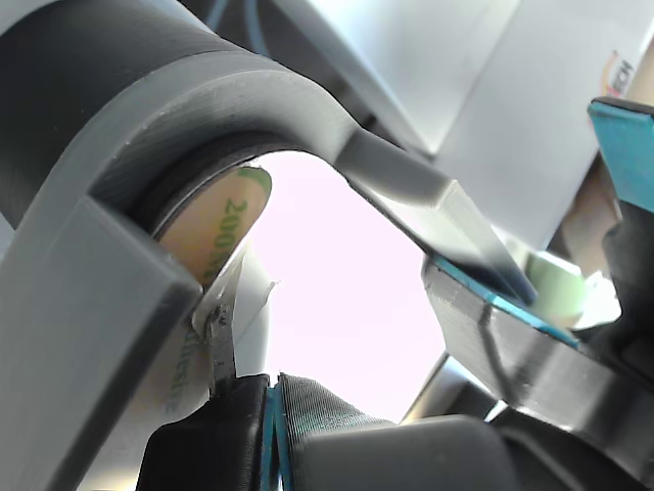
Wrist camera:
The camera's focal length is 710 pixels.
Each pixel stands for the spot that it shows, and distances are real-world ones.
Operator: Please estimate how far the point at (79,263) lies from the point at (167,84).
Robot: 2.9cm
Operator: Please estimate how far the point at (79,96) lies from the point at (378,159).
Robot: 5.3cm
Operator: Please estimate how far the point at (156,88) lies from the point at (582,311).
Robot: 43.1cm
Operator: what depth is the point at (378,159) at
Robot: 12.3cm
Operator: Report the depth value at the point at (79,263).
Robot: 8.2cm
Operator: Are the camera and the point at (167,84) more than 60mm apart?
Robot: yes
